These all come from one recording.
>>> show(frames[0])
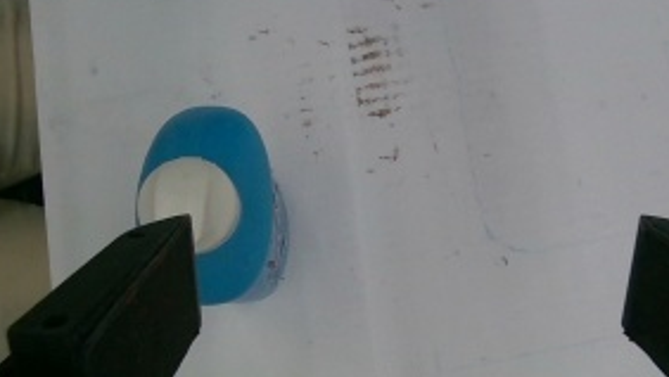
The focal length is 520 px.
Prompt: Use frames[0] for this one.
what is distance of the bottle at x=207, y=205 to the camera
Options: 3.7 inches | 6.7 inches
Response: 6.7 inches

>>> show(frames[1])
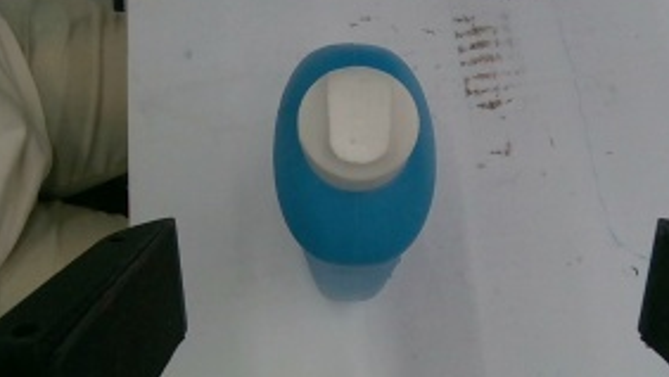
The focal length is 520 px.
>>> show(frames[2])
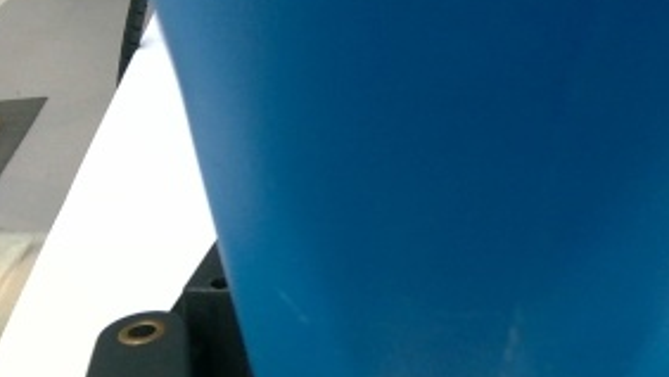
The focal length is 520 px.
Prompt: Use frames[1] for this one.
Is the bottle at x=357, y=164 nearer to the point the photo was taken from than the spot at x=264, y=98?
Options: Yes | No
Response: Yes

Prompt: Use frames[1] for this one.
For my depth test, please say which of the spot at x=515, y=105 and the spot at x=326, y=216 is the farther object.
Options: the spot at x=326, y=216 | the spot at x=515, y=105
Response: the spot at x=515, y=105

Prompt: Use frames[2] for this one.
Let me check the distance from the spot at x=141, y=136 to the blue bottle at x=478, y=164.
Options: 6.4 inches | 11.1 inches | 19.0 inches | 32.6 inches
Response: 11.1 inches

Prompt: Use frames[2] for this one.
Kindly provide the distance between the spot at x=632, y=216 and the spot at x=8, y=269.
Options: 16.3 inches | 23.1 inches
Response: 16.3 inches

